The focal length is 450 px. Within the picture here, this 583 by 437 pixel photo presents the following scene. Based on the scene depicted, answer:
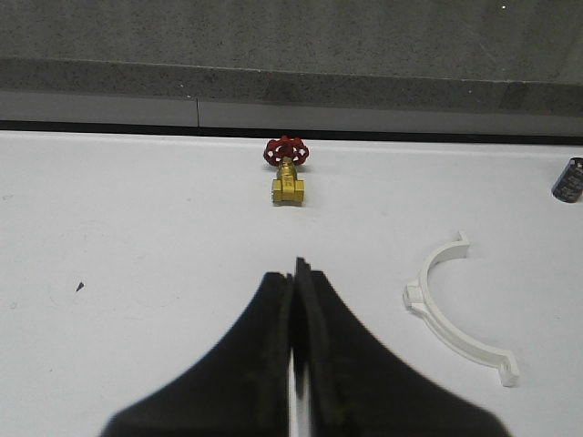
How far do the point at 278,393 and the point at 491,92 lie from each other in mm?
551

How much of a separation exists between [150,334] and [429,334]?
0.768ft

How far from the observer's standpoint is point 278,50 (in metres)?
0.55

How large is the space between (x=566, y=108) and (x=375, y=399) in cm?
61.9

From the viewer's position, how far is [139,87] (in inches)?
20.51

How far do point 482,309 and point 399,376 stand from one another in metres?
0.38

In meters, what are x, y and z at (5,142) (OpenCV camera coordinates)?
(-0.341, -0.066, 0.534)

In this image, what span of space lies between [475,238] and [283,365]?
1.446 ft

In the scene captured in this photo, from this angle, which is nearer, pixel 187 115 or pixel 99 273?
pixel 99 273

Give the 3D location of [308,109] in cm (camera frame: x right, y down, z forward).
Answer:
(2.0, -11.3, 56.7)

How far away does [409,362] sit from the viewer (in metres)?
0.36

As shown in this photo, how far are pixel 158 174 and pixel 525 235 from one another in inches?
16.14

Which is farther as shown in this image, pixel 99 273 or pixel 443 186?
pixel 443 186

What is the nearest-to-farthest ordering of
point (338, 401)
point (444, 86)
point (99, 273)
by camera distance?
point (338, 401), point (99, 273), point (444, 86)

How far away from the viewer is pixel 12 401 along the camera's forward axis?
32.1cm

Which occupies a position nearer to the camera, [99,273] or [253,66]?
[99,273]

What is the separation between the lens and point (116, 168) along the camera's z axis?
51.4 centimetres

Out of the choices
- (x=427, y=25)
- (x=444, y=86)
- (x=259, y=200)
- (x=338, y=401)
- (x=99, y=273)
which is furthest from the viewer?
(x=427, y=25)

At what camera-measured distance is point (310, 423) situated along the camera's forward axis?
3.04 inches

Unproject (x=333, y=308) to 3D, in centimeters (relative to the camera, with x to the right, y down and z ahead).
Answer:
(0.9, 2.4, 9.9)

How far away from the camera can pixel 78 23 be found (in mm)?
543

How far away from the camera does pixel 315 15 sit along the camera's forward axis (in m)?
0.56

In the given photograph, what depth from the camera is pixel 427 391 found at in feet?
0.22
